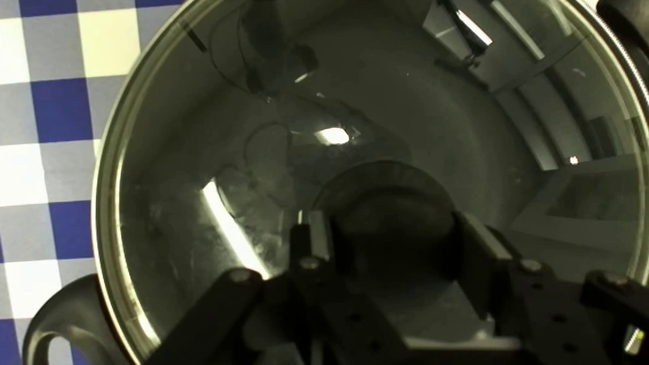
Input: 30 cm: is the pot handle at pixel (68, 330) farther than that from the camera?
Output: no
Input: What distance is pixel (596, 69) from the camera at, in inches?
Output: 7.5
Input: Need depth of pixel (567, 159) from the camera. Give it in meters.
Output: 0.204
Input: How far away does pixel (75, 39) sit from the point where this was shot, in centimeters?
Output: 30.5
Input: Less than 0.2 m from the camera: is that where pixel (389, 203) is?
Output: yes
